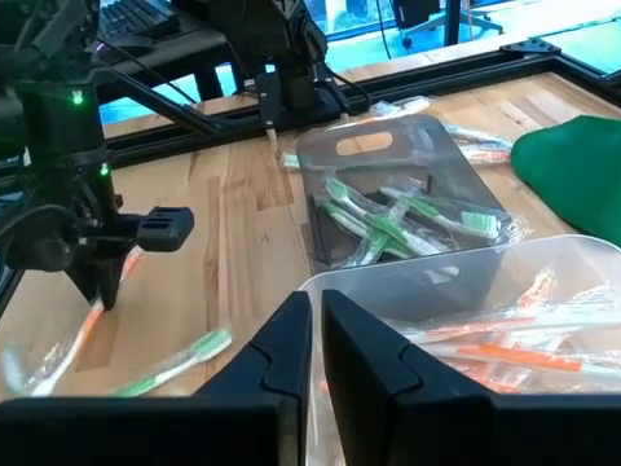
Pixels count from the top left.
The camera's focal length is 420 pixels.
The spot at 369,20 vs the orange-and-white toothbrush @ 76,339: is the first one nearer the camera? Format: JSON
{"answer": false}
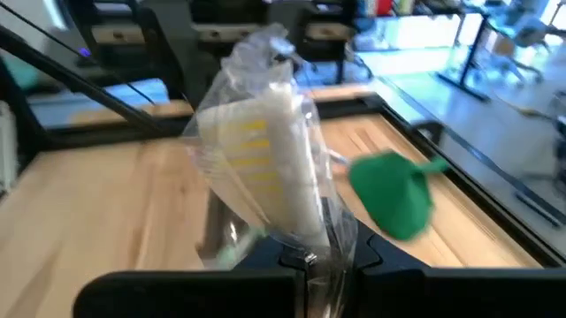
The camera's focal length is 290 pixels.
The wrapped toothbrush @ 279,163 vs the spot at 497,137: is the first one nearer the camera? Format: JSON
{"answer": true}
